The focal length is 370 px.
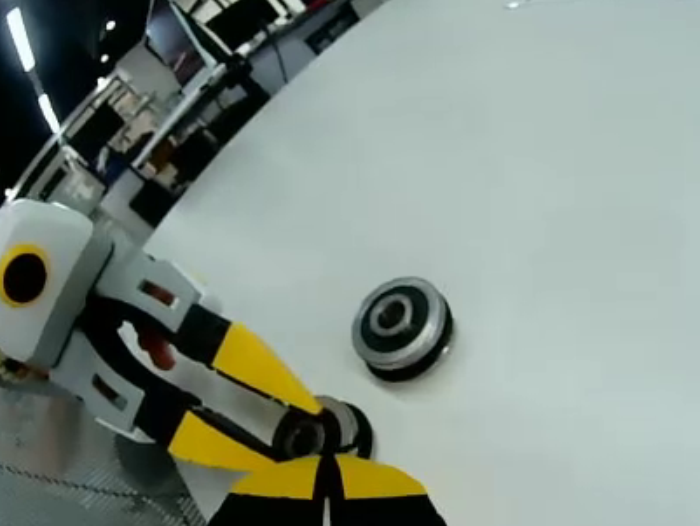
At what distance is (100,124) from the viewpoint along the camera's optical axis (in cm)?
260.7

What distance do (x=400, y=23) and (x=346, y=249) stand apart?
1.747ft

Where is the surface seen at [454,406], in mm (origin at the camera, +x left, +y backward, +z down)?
(-41, -130, 54)

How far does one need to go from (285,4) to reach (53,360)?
152.37 inches

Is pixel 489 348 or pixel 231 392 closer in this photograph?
pixel 489 348

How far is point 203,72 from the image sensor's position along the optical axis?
0.65 meters

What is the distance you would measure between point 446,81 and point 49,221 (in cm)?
32.1

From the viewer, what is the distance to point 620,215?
13.3cm

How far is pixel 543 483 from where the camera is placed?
93 millimetres

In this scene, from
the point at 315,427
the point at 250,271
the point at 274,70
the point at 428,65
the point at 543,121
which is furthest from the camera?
the point at 274,70

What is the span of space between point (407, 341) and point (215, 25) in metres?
2.70

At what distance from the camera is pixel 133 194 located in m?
3.03

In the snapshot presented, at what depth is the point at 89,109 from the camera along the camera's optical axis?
133.54 inches

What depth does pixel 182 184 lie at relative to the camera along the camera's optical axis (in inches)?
124.72

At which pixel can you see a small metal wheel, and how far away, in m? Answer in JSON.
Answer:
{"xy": [334, 432], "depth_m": 0.130}

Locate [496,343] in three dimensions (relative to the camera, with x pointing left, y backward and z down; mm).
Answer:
(-59, -137, 32)

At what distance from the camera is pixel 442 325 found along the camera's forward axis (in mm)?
140

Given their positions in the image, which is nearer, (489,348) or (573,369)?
(573,369)
